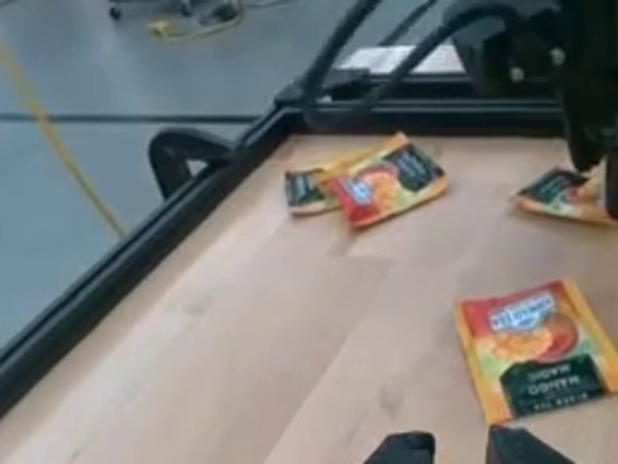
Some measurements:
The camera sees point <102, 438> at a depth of 37.9 cm.
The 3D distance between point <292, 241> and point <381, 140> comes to 13.2 cm.
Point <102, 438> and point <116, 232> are 214.7 cm apart.
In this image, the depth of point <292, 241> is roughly 49.6 cm.
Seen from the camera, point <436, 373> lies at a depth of 36.1 cm.
